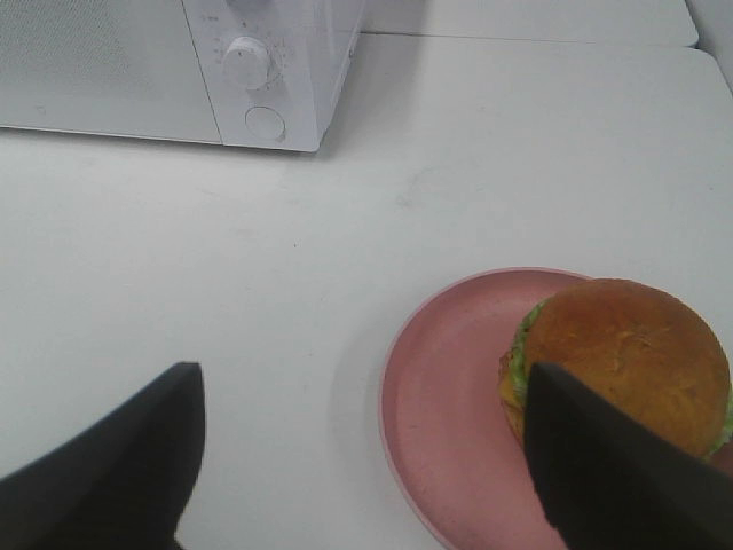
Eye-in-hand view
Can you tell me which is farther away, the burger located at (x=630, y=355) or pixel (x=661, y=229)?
Pixel (x=661, y=229) is deeper.
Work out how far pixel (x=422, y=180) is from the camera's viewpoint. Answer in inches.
It's about 20.6 inches away.
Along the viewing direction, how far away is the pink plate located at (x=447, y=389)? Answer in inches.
About 15.1 inches from the camera.
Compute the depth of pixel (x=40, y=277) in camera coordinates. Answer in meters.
It's 0.460 meters away.
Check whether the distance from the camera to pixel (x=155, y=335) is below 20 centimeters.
no
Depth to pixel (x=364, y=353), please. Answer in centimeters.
I'd say 40.4 centimeters.
